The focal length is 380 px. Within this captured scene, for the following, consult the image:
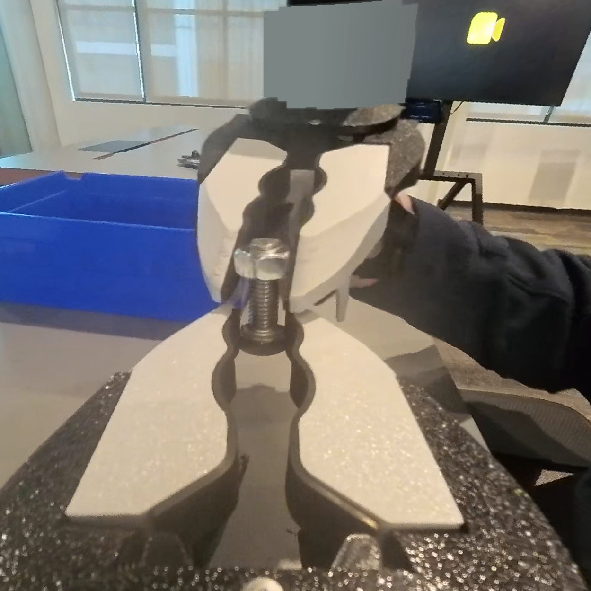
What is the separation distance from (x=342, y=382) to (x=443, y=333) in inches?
9.47

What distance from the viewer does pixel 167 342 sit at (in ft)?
0.336

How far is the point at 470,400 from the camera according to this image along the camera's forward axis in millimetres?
434

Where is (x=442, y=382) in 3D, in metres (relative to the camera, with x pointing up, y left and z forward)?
(-0.079, -0.126, 0.341)

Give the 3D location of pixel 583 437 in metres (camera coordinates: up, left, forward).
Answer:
(-0.150, -0.294, 0.411)

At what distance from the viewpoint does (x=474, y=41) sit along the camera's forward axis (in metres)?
2.417

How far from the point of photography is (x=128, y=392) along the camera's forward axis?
0.083 metres

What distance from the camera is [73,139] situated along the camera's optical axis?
3860 millimetres

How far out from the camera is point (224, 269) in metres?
0.121

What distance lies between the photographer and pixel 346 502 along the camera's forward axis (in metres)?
0.064

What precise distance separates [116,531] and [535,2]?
120.15 inches

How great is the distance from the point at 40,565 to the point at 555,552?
7.9 centimetres

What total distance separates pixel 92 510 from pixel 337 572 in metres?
0.041

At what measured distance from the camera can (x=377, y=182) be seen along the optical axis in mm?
147

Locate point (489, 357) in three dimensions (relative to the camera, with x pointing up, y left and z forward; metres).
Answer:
(-0.052, -0.151, 0.315)

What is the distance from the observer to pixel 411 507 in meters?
0.064

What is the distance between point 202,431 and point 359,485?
3.3cm
